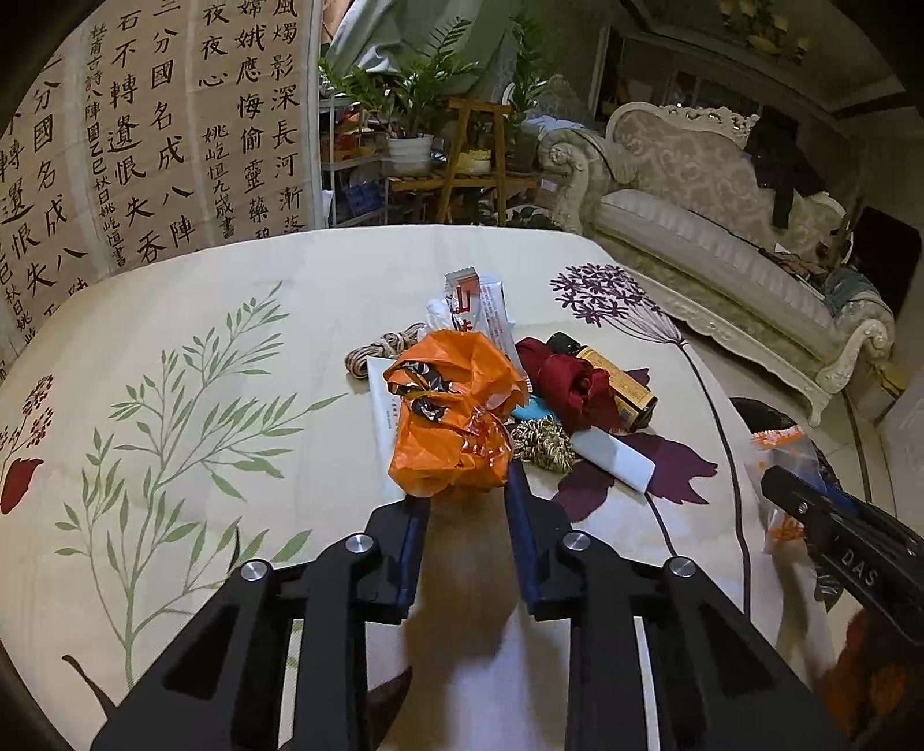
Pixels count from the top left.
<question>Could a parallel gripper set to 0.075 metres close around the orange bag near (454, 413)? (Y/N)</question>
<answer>Y</answer>
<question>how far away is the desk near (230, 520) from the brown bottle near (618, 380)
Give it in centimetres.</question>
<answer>I'd say 20.1 centimetres.</answer>
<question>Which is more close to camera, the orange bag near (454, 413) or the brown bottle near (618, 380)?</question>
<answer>The orange bag is closest.</answer>
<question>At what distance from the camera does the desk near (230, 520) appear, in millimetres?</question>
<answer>Estimated at 123 millimetres.</answer>
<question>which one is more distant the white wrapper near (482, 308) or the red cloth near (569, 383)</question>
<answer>The white wrapper is the more distant one.</answer>
